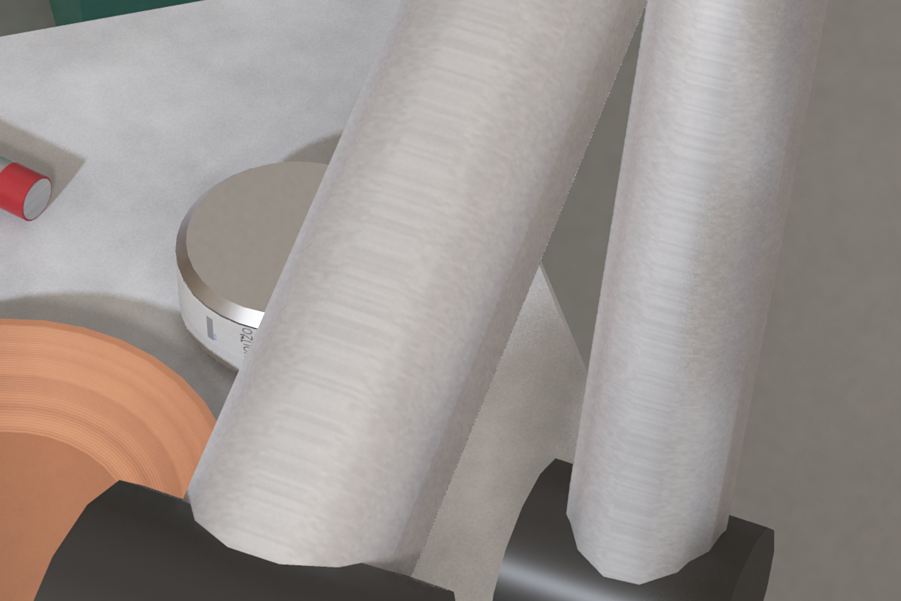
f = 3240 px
**Question:** Tell me how far into the scene pixel 671,257 sits, measured from the camera. (Unit: cm) No need to be exact. Number only.
**Answer:** 88

**Question:** Need to know the nearer one: pixel 797,4 or pixel 20,502.
**Answer:** pixel 797,4

**Question:** Compared to pixel 100,435, how much farther from the lens is pixel 828,137 (cm)? No need to be exact. Number only.
**Answer:** 140

**Question:** Find the depth of pixel 788,455. (Unit: cm) No need to be exact. Number only.
**Answer:** 230

**Question:** Has pixel 715,537 got more than 60 cm of space between it and the camera? Return a boolean.
**Answer:** True

**Question:** Pixel 788,455 from pixel 828,137, distance (cm)? No need to be exact. Number only.
**Answer:** 33

